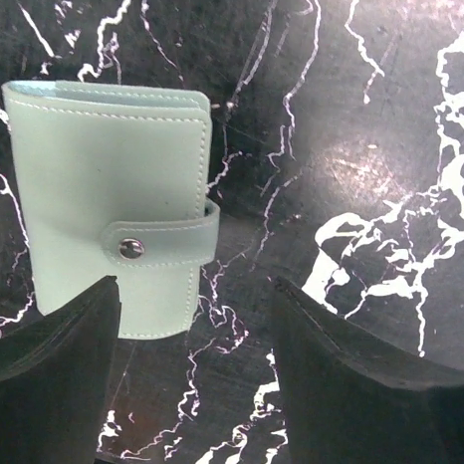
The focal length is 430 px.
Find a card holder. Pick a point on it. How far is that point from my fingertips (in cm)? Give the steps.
Where the fingertips would meet: at (192, 284), depth ≈ 14.9 cm
Card holder: at (111, 140), depth ≈ 14.8 cm
Forward = object depth − fingertip depth = 14.8 − 14.9 = -0.1 cm
Right of the fingertips ≈ -2.8 cm
Down from the fingertips ≈ -4.9 cm
Straight-line distance = √(forward² + right² + down²) = √((-0.1)² + (-2.8)² + (-4.9)²) = 5.6 cm
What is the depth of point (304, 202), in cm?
17.3
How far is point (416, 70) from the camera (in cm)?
14.4
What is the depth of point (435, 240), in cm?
17.4
